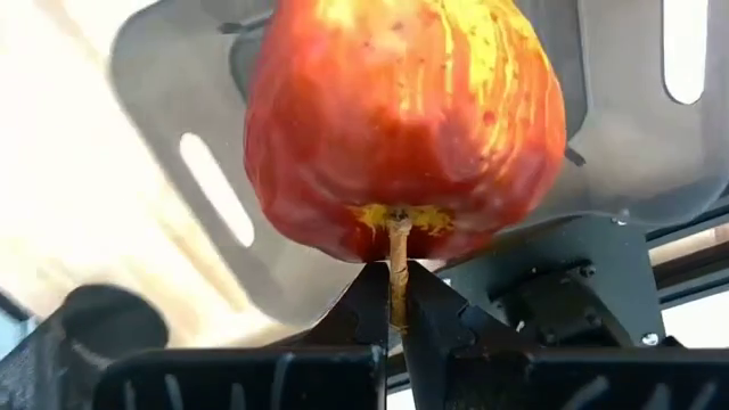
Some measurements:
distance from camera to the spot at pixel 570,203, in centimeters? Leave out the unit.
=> 23.1
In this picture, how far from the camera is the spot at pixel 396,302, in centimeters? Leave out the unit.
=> 8.7
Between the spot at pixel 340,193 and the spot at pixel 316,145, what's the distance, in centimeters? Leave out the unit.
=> 1.2
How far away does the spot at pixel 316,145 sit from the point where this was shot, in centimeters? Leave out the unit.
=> 7.6
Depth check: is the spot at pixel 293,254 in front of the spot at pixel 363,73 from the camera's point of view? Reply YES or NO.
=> NO
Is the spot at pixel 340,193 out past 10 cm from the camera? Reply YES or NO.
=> NO
